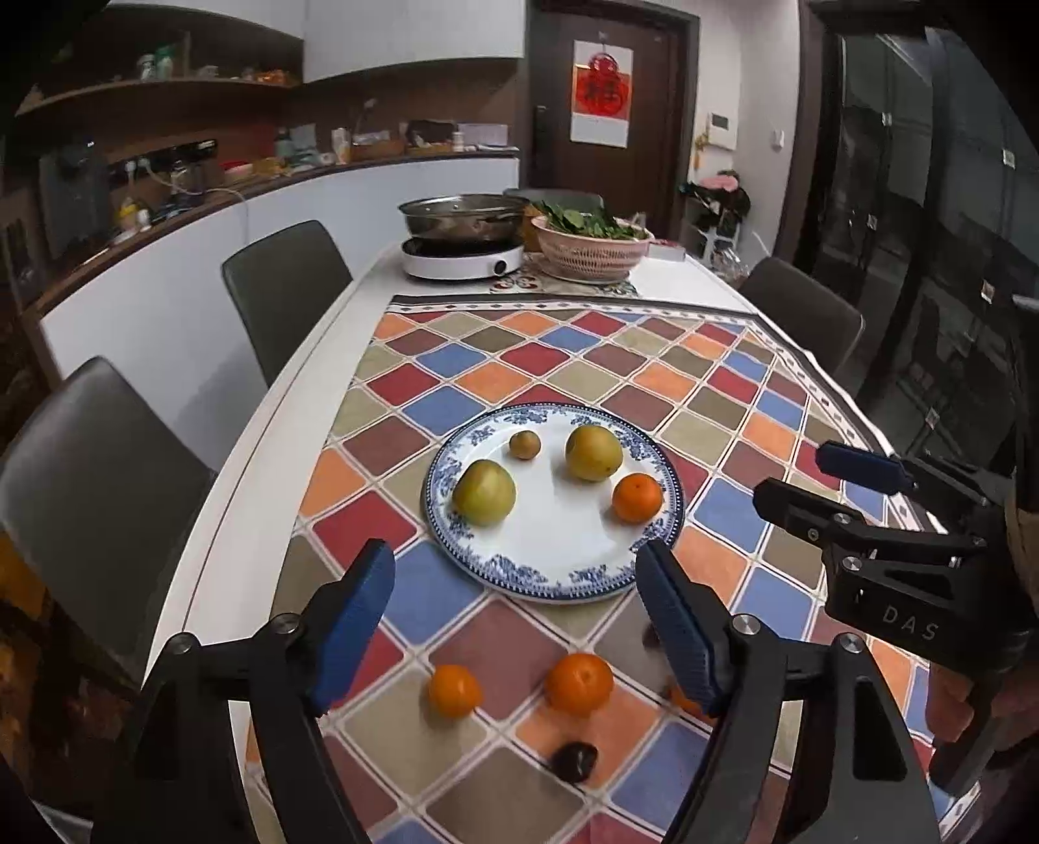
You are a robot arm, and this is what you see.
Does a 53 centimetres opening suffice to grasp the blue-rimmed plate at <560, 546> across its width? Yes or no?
yes
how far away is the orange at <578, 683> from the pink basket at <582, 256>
67.2 centimetres
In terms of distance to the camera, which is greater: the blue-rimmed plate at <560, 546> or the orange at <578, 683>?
the blue-rimmed plate
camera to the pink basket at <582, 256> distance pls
66.3 centimetres
